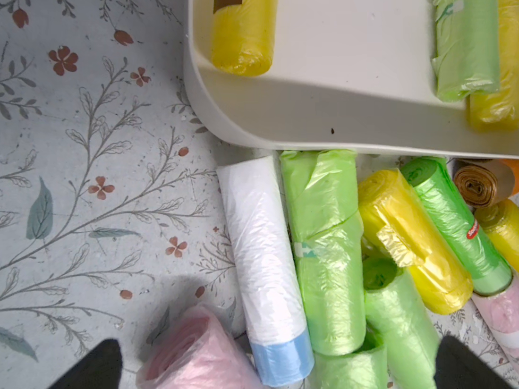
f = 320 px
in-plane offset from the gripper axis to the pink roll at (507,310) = 9 inches right / 6 inches down
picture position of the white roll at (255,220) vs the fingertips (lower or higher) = higher
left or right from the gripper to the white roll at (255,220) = left
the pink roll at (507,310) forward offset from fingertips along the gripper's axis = 6 inches
